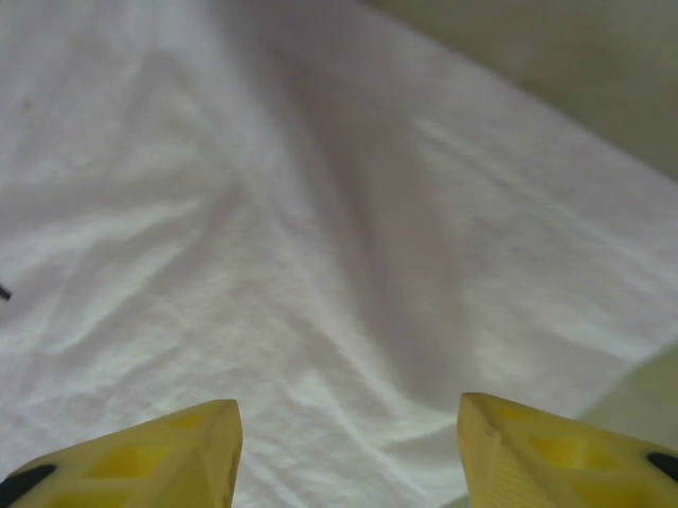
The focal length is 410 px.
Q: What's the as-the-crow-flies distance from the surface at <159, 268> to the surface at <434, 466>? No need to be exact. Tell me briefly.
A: Roughly 124 millimetres.
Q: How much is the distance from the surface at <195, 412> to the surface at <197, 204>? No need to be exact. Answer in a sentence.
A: They're about 75 millimetres apart.
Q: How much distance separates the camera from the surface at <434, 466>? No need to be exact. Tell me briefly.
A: Depth: 150 millimetres.
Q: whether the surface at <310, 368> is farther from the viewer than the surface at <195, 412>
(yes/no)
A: yes
